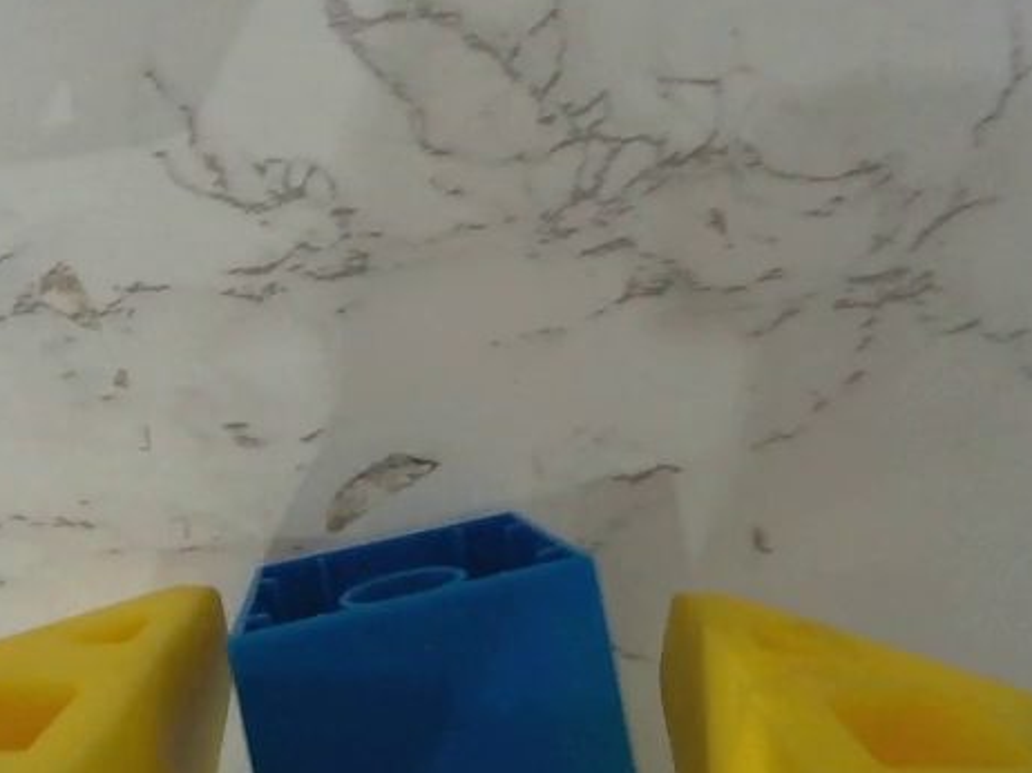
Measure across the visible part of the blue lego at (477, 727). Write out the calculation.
True size ≈ 3.1 cm
Opposite edges: (255, 771), (618, 700)
Apparent size = √((618 - 255)² + (771 - 700)²) = 370 px
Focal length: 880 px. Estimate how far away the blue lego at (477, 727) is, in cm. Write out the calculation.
Depth = focal length × true size / apparent size = 880 × 3.1 / 370 = 7.4 cm
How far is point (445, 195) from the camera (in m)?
0.107
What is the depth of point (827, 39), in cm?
11.5
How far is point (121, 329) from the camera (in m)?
0.101
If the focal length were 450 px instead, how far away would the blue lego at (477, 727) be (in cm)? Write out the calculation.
Depth = focal length × true size / apparent size = 450 × 3.1 / 370 = 3.8 cm
